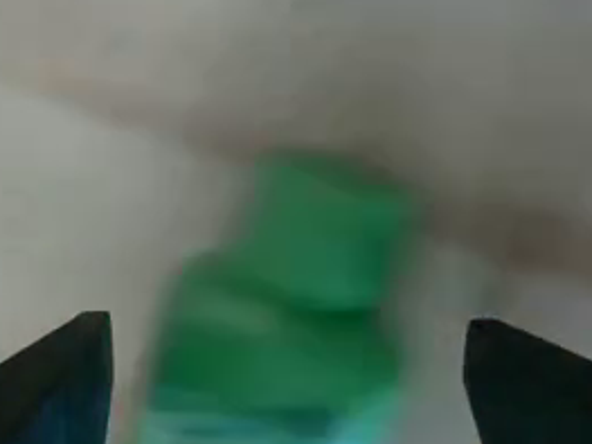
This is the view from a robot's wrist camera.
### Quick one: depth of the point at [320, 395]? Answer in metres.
0.108 metres

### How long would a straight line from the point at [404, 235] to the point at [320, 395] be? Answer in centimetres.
2.9 centimetres

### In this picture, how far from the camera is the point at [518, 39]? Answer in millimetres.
111 millimetres

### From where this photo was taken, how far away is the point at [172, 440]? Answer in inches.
4.4 inches

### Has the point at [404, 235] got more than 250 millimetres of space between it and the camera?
No

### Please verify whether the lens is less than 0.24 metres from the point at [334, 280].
Yes

